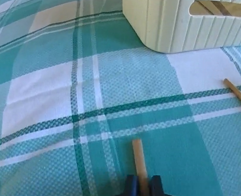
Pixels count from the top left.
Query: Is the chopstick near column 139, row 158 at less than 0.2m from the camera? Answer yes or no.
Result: Yes.
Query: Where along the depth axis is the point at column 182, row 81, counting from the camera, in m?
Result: Approx. 0.168m.
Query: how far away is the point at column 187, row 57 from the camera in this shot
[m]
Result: Approx. 0.188m.
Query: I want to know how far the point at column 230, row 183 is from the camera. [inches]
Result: Approx. 4.3in.
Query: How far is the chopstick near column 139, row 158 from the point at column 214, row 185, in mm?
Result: Approx. 61mm.
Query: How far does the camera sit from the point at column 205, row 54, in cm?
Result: Approx. 19.1cm.
